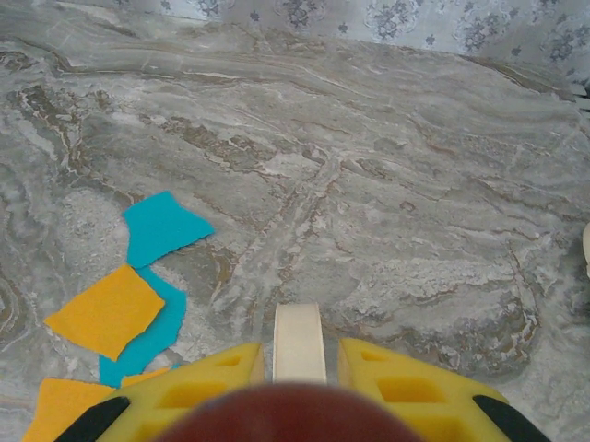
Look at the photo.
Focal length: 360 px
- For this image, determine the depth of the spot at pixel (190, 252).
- 29.7 cm
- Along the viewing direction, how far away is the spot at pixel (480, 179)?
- 36.7 cm
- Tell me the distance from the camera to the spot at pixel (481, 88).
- 44.7 cm
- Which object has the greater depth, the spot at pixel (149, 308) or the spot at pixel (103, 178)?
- the spot at pixel (103, 178)
